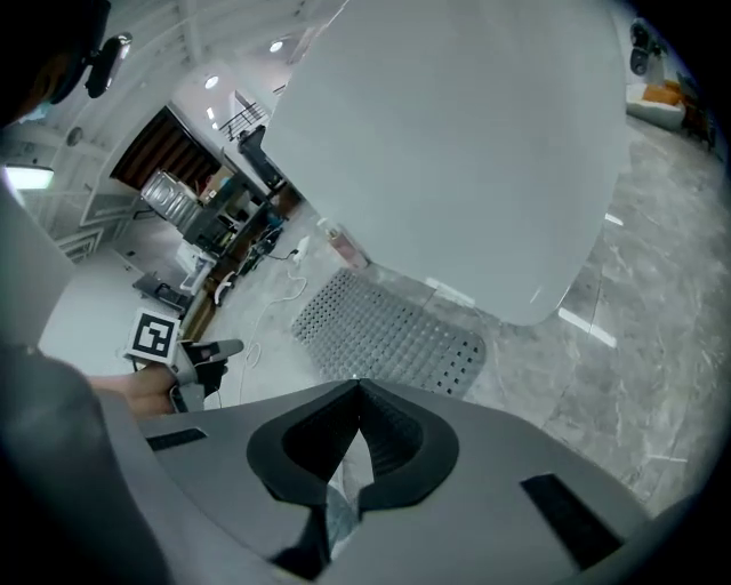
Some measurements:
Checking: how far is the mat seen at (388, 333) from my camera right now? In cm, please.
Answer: I'd say 49.7 cm.
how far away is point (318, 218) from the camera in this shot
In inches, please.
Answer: Close to 55.0 in.
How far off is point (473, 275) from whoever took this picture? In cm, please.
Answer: Point (473, 275) sits about 31.2 cm away.
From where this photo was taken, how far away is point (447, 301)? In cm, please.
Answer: Depth: 45.1 cm.
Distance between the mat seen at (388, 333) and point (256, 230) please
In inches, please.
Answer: It's about 94.4 in.
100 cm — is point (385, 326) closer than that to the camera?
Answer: yes
